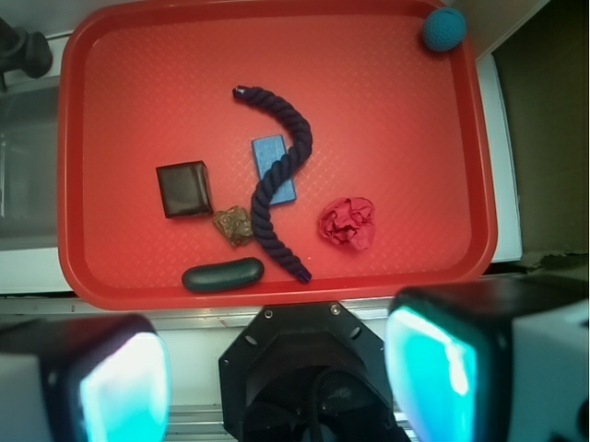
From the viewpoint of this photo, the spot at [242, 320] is 291 mm away.
